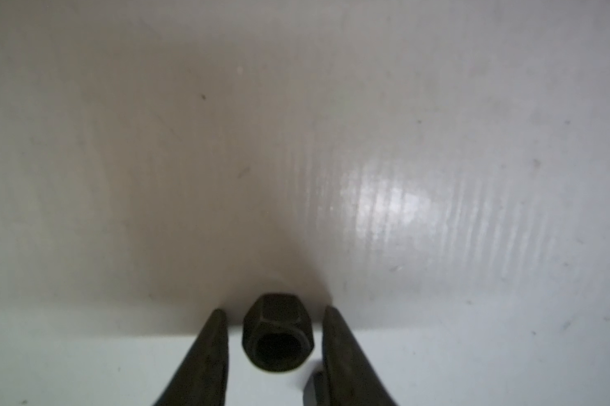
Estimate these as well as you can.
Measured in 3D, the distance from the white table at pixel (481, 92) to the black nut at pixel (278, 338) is 3.5 in.
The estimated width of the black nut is 0.9 in.
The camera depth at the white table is 2.7 in.
